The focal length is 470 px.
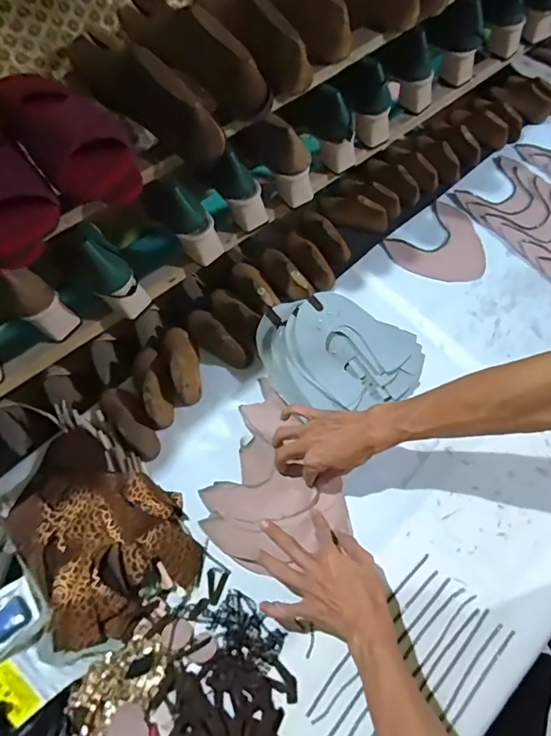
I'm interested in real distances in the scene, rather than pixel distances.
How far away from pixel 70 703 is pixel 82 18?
923mm

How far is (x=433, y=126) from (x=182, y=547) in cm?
90.1

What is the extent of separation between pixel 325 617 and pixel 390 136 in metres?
0.74

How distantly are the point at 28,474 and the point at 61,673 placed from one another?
0.29 metres

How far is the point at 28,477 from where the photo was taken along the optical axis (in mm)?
768

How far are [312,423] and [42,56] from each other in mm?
675

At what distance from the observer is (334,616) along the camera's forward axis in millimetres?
534

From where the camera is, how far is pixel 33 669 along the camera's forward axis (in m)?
0.60

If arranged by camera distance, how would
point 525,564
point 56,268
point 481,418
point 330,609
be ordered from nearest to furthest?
point 481,418
point 330,609
point 525,564
point 56,268

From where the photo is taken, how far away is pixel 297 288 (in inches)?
30.63

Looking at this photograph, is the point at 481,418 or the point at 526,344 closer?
the point at 481,418

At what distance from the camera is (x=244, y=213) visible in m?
0.73

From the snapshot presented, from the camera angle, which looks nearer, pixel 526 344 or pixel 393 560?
pixel 393 560

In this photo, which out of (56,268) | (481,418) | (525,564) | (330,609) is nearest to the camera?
(481,418)

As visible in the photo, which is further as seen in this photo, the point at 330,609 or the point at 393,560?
the point at 393,560

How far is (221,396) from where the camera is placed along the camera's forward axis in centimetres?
77.1

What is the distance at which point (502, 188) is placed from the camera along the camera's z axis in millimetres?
848

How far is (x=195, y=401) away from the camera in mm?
763

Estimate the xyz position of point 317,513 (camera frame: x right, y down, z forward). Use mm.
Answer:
(64, 201, 652)

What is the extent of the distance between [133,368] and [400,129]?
0.62 m

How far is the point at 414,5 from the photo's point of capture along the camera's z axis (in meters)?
0.59

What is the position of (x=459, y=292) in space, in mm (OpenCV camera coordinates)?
(330, -134, 779)

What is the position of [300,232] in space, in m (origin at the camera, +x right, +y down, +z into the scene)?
(0.054, -0.250, 0.853)
